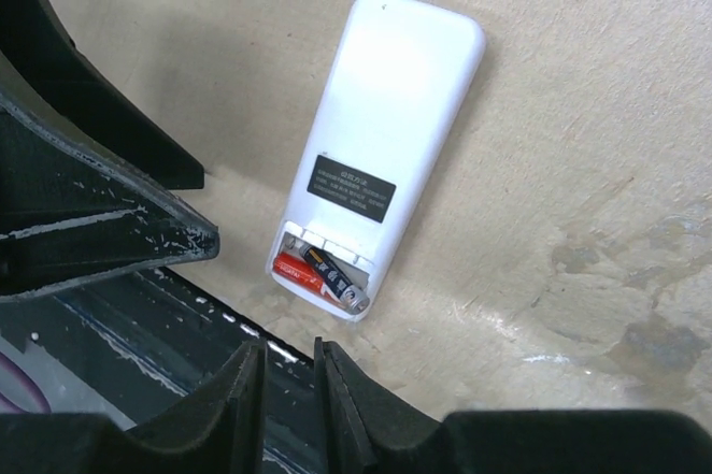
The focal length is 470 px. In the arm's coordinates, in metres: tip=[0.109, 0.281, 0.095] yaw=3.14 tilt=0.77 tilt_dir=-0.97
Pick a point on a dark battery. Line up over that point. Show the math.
Dark battery: pixel (336, 282)
Where the gripper would land: (359, 301)
Gap right in the image: about -0.012 m
Gap up in the image: about 0.006 m
Image right, in the arm's axes = (cos(yaw), sin(yaw)) = (cos(3.14), sin(3.14)) = (-1.000, 0.002)
Image up, in the arm's axes = (-sin(yaw), cos(yaw)) = (-0.002, -1.000)
Move = gap right * image right + gap up * image up = -0.012 * (-1.000, 0.002) + 0.006 * (-0.002, -1.000) = (0.012, -0.006) m
Goal = tip + move = (0.109, 0.281) + (0.012, -0.006) = (0.121, 0.275) m
Distance to move = sqrt(0.012^2 + (-0.006)^2) = 0.013 m
Lined up already (within 0.02 m)? 0.013 < 0.02, so yes
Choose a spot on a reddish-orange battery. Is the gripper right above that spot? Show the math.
Reddish-orange battery: pixel (298, 273)
Where the gripper would land: (359, 301)
Gap right in the image: about -0.034 m
Gap up in the image: about 0.007 m
Image right, in the arm's axes = (cos(yaw), sin(yaw)) = (cos(3.14), sin(3.14)) = (-1.000, 0.002)
Image up, in the arm's axes = (-sin(yaw), cos(yaw)) = (-0.002, -1.000)
Move = gap right * image right + gap up * image up = -0.034 * (-1.000, 0.002) + 0.007 * (-0.002, -1.000) = (0.034, -0.007) m
Goal = tip + move = (0.109, 0.281) + (0.034, -0.007) = (0.143, 0.274) m
Distance to move = sqrt(0.034^2 + (-0.007)^2) = 0.035 m
Lined up (within 0.02 m)? 0.035 >= 0.02, so no
